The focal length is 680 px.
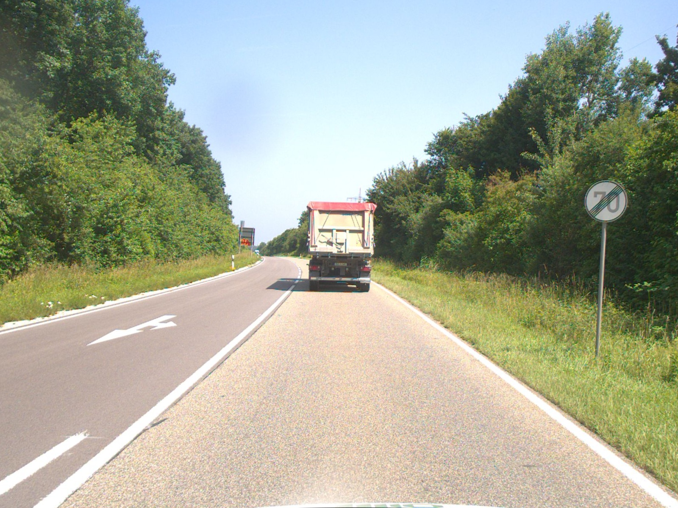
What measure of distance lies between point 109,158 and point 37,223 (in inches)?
649

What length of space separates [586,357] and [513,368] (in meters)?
1.30

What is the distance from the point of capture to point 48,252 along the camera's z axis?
27.1 meters

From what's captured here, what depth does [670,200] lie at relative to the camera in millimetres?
14955

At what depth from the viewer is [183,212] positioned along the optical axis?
54.4 m

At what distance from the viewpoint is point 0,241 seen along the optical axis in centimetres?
2144

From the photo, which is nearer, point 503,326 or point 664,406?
point 664,406

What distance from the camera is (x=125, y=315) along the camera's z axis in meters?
15.5

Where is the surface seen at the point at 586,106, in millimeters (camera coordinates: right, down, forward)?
(17120, -9718, 46915)

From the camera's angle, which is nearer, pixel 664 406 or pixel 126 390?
pixel 664 406

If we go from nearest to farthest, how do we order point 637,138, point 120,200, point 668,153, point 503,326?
1. point 503,326
2. point 668,153
3. point 637,138
4. point 120,200

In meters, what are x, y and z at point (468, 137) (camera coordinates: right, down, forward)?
(10.42, -8.92, 54.66)

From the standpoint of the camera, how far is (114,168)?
40.5 m

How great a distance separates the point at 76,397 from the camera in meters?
7.12

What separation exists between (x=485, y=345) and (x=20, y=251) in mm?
19310

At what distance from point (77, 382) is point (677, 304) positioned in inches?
434

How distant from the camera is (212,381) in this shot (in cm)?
813

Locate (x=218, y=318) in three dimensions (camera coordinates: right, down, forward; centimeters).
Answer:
(-273, 138, 1550)

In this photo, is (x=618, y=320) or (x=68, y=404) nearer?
(x=68, y=404)

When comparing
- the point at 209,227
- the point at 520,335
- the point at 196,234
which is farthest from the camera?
the point at 209,227

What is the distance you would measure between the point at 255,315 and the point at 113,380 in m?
8.50

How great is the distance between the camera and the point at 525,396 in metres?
7.47

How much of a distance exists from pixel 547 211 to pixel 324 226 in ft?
26.6
